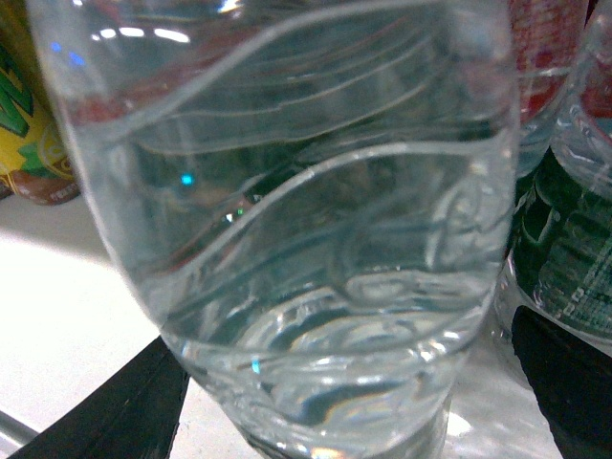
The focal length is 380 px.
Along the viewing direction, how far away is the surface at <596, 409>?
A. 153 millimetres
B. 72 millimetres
B
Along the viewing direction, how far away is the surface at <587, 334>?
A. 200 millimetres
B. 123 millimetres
B
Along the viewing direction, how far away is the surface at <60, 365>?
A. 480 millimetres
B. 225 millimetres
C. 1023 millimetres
B
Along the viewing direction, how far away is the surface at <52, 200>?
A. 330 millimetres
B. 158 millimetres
A
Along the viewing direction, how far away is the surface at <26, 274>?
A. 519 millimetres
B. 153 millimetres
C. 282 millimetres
C
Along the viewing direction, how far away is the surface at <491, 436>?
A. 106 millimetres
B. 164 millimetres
B
